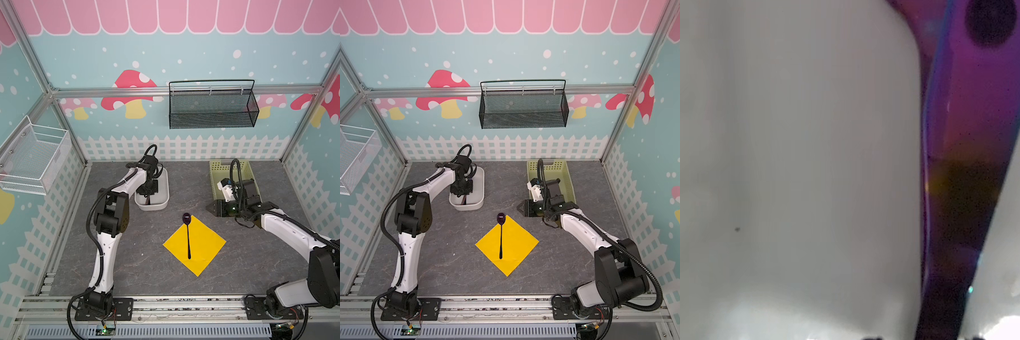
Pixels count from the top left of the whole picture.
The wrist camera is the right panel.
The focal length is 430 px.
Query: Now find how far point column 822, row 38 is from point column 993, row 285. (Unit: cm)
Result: 6.6 cm
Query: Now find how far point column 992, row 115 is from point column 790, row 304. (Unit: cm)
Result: 6.7 cm
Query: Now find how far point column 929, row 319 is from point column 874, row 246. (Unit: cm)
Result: 1.9 cm
